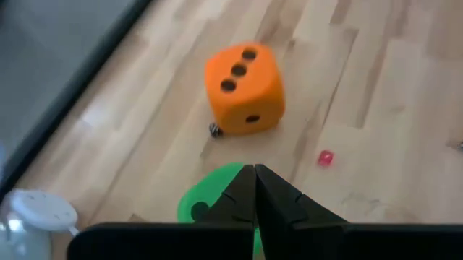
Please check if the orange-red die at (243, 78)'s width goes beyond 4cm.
Yes.
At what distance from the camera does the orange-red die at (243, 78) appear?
Approx. 24.2cm.
